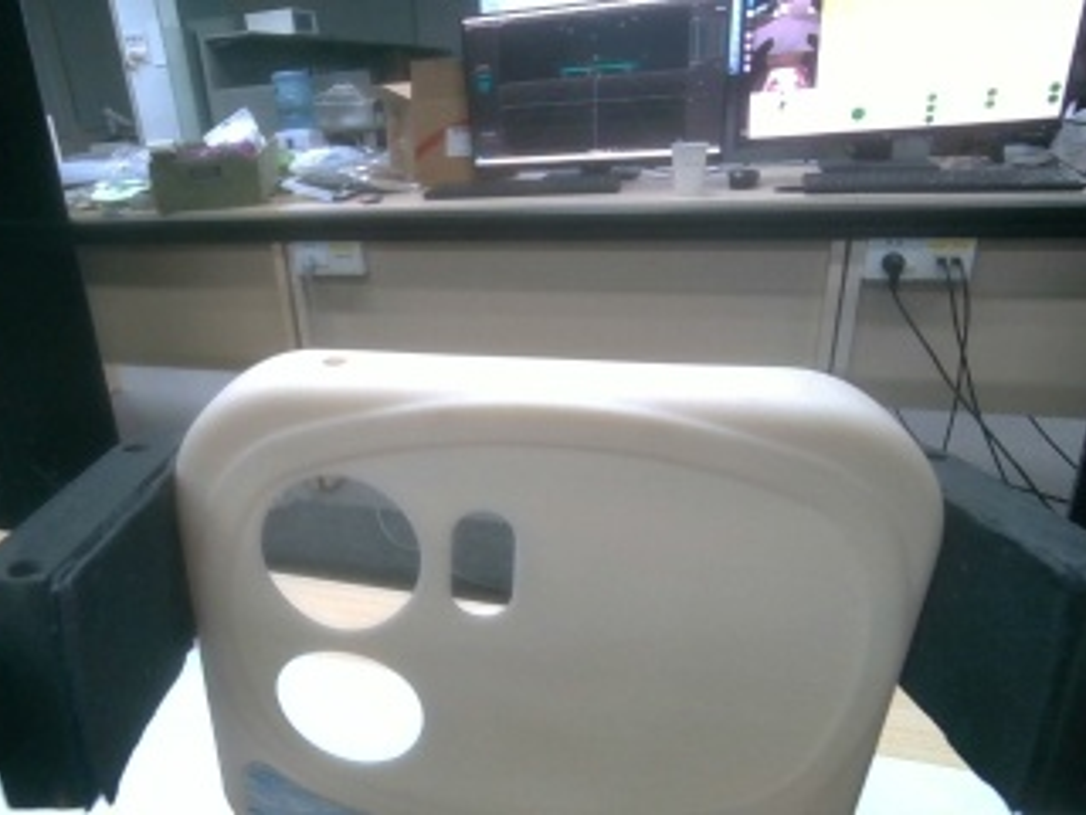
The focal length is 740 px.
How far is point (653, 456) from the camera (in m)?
0.07
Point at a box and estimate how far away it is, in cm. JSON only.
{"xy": [205, 178], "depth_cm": 171.3}
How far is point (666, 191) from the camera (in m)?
1.52
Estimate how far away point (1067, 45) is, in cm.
152.1
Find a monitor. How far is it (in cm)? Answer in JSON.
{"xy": [592, 76], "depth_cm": 173.9}
